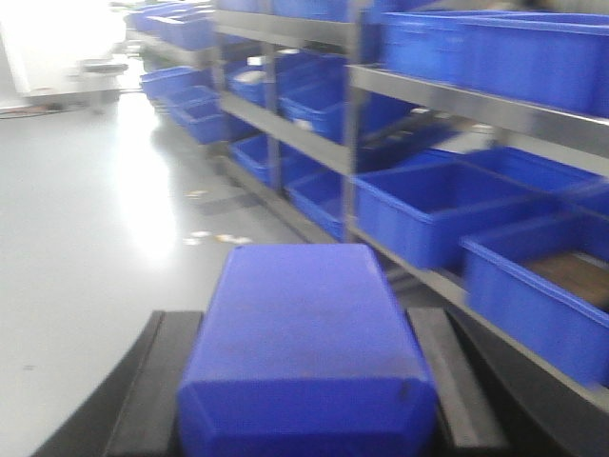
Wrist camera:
> Report the point-to-point distance between the spot at pixel column 465, row 37 and the spot at pixel column 473, row 32. I need it in centimetres.
Approx. 2.5 cm
> How far is the spot at pixel column 531, row 350 away from the spot at pixel column 16, row 244, in centimetres?
Approx. 248.6 cm
> Which is the closer of the two, the spot at pixel column 209, row 318 or the spot at pixel column 473, row 32?
The spot at pixel column 209, row 318
> How far is the spot at pixel column 139, row 362 to the spot at pixel column 21, row 266, in centimetres?
Approx. 259.4 cm
> How far away from the viewer does the spot at pixel column 21, row 266 sit, in centimetres?
Approx. 230.7 cm
